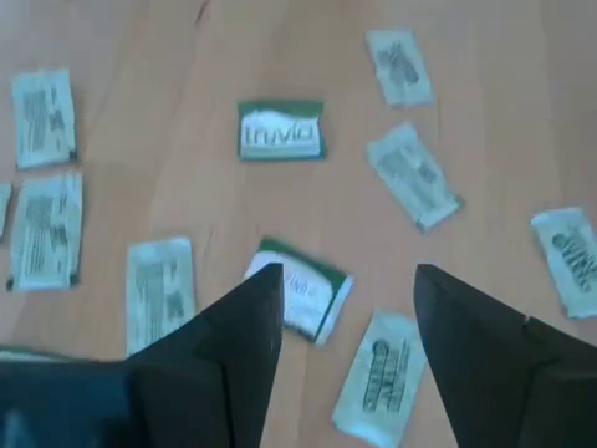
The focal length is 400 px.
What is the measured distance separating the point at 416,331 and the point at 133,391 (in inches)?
7.42

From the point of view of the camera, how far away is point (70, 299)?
20.3cm

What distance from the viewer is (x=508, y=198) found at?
23.4 cm

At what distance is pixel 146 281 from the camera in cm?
20.6

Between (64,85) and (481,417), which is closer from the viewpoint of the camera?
(481,417)

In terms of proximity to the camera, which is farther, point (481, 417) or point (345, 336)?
point (345, 336)

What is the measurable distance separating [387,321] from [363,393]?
1.45 inches

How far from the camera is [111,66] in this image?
0.832ft

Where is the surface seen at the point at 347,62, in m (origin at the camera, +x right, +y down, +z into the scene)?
(0.032, -0.105, 0.263)

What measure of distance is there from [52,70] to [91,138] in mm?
58

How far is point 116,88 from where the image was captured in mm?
248

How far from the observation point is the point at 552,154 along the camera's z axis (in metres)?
0.246

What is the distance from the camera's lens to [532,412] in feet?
0.189

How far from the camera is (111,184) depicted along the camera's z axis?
0.739ft

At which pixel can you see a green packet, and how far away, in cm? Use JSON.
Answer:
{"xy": [281, 131], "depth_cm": 23.8}

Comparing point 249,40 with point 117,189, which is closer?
point 117,189

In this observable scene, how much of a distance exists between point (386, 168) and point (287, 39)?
112 millimetres

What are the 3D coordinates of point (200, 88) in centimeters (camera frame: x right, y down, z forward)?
(-6.0, -8.3, 25.1)
